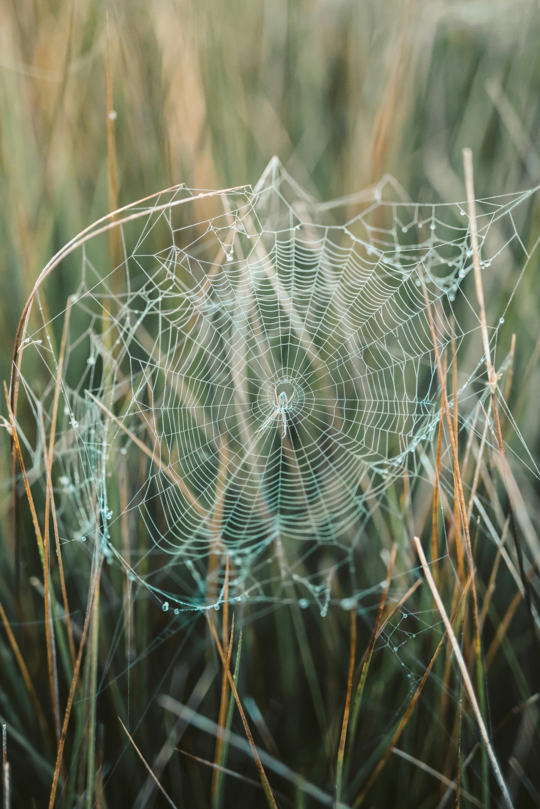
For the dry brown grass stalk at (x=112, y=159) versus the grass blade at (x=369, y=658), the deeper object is the dry brown grass stalk.
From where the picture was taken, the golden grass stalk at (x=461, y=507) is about 9 in away.
